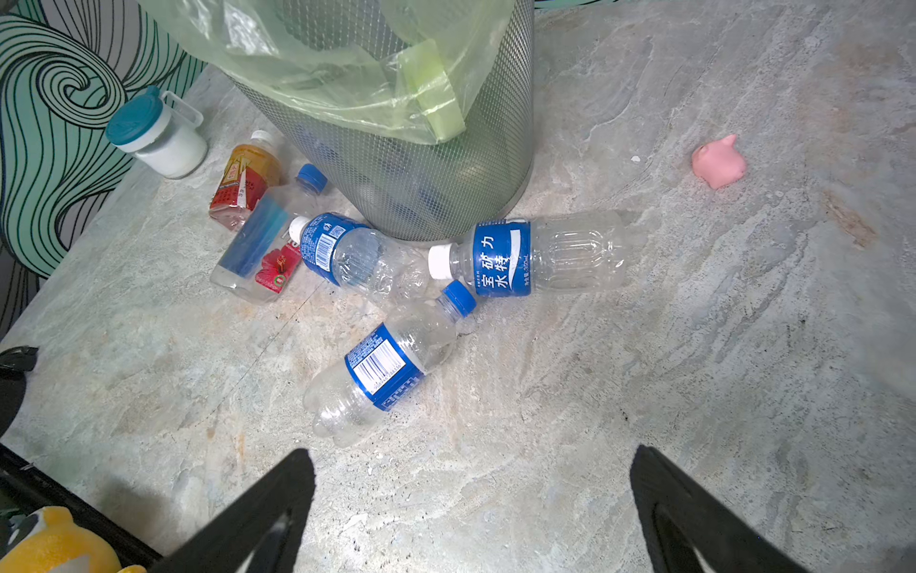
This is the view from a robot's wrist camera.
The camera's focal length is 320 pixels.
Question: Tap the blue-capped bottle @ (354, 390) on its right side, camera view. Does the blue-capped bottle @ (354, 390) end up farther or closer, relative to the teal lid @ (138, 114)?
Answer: closer

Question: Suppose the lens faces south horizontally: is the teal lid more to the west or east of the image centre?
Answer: east

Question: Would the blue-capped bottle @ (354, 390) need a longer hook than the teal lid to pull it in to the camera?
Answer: no

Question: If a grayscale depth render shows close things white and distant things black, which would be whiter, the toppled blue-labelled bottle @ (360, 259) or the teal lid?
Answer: the toppled blue-labelled bottle

